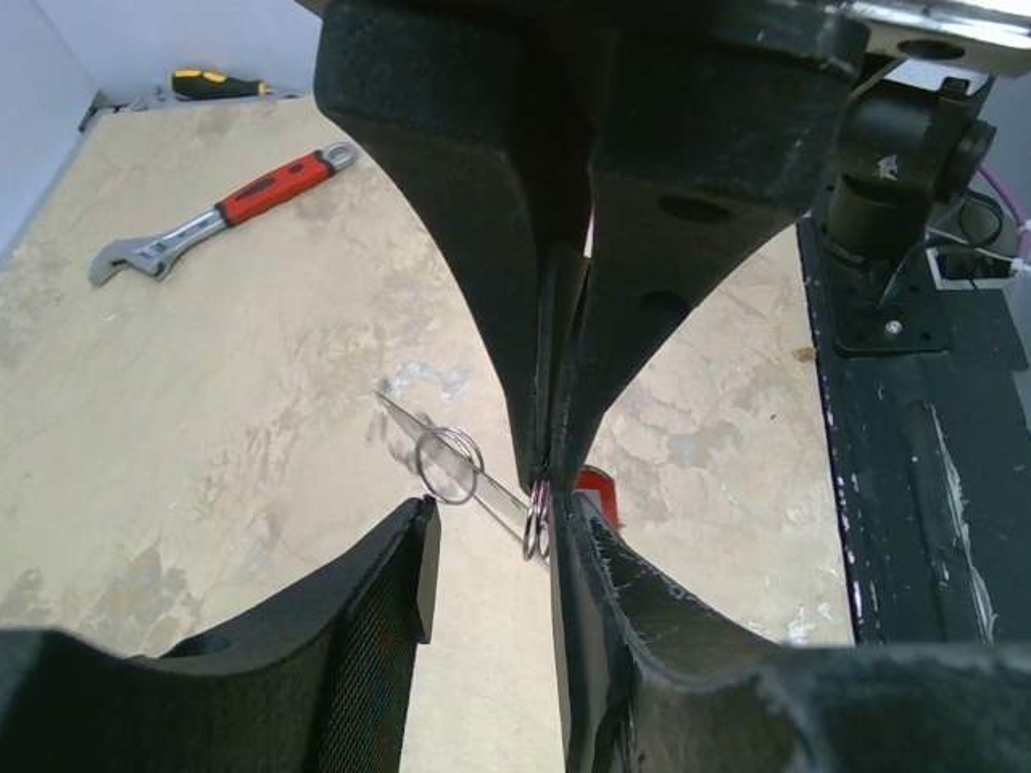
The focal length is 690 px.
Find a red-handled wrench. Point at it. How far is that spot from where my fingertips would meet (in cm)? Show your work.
Where the fingertips would meet: pixel (496, 506), depth: about 14.8 cm
Red-handled wrench: pixel (150, 253), depth: about 59.6 cm
Forward = object depth - fingertip depth = 59.6 - 14.8 = 44.8 cm
Right of the fingertips: about -32.5 cm
Down from the fingertips: about -14.5 cm
Distance = sqrt(forward^2 + right^2 + down^2) = sqrt(44.8^2 + (-32.5)^2 + (-14.5)^2) = 57.2 cm
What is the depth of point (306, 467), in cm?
47.3
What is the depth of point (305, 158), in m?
0.636
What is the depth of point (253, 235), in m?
0.609
